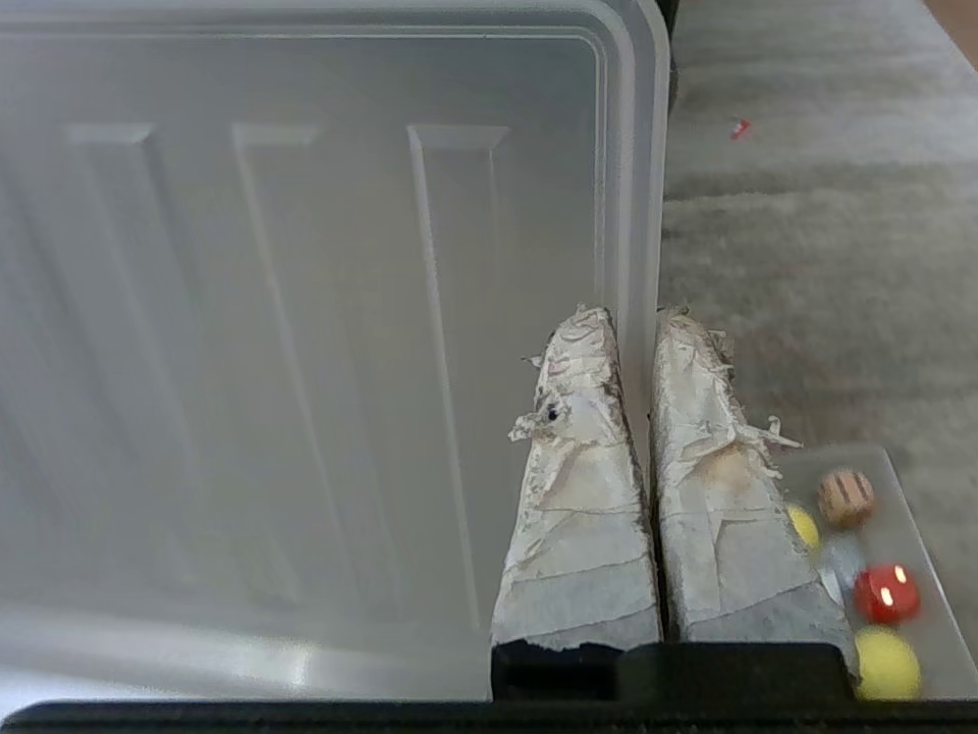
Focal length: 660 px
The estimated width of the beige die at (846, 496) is 0.059 m.
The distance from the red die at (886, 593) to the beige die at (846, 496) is 0.107 m.
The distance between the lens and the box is 0.630 m.
